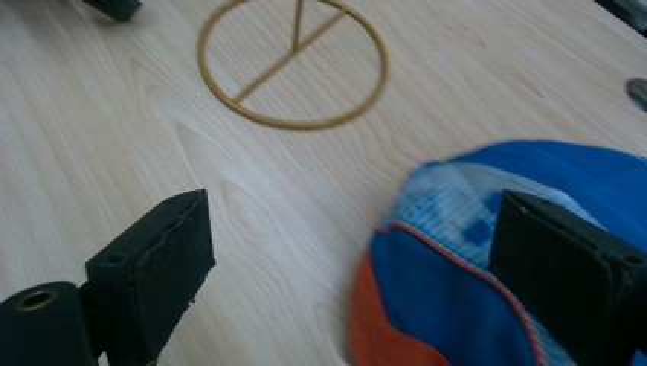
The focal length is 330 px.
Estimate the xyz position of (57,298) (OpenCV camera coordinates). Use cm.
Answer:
(-4.7, 2.0, 5.8)

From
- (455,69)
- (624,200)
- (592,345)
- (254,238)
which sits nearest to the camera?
(592,345)

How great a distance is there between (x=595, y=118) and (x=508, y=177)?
238mm

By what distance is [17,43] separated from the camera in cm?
24.4

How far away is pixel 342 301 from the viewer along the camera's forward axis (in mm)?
198

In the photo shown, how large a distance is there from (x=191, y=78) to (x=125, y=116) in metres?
0.055

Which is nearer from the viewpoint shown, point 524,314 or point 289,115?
point 524,314

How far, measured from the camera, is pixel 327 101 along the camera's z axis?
261 millimetres

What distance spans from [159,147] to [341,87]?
14.4cm

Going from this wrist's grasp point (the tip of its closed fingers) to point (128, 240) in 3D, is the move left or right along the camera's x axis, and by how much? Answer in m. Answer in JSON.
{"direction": "left", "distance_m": 0.049}

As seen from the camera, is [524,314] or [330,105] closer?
[524,314]

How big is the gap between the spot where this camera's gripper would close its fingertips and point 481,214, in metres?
0.060

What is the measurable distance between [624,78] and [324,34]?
0.304 m

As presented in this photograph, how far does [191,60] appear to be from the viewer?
261 mm

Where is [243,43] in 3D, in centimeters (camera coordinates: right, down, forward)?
(-6.6, -11.8, 27.7)

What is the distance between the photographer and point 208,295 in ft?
0.617

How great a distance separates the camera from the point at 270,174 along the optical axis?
0.227m

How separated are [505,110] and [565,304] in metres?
0.255

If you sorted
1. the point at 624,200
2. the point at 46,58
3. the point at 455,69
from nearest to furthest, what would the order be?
the point at 624,200, the point at 46,58, the point at 455,69

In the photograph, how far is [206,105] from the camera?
0.244 m

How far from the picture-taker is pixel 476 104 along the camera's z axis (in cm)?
28.4

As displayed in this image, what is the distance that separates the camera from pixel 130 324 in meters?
0.062

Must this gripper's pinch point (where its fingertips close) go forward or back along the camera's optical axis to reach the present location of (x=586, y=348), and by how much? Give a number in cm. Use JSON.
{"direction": "back", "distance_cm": 4.5}

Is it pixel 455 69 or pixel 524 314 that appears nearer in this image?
pixel 524 314

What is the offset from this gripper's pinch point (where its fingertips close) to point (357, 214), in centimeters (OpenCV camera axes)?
(1.5, 1.2, 11.1)

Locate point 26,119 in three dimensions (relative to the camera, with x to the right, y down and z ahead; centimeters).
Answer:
(-19.7, -4.3, 21.9)

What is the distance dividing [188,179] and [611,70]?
1.347ft
